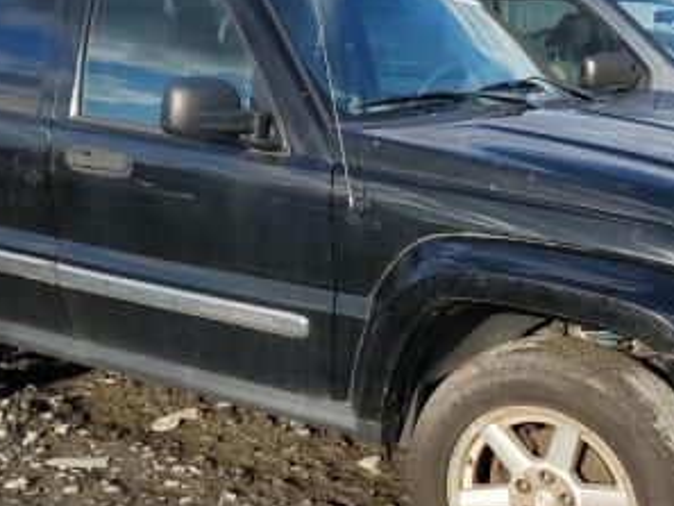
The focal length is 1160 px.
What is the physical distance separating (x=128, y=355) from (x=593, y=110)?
1.85 m

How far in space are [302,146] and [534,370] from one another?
0.97 m

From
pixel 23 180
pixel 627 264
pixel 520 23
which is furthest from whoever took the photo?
pixel 520 23

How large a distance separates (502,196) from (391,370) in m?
0.61

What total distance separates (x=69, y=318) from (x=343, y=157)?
1.35 m

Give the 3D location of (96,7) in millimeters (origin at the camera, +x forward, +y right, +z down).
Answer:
(4020, -826, -842)

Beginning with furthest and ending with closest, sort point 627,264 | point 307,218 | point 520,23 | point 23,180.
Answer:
point 520,23, point 23,180, point 307,218, point 627,264

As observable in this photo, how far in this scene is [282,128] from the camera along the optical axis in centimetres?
351

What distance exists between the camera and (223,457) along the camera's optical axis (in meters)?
4.50

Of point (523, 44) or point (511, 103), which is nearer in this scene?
point (511, 103)

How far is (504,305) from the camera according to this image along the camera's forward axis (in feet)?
10.1

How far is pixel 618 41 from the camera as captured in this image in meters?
6.58

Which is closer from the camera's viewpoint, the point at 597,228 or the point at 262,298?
the point at 597,228

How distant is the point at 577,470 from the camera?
3162mm

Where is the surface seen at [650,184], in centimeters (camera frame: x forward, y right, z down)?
(305, 83, -18)

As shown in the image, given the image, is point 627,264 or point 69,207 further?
point 69,207

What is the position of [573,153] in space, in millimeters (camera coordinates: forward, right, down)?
(3296, 674, -285)

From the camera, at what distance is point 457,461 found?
10.7ft

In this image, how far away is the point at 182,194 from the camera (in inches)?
146

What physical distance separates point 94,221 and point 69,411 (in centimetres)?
131

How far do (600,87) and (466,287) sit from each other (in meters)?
2.64

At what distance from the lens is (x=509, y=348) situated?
10.5 feet

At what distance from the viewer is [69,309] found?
4140 mm
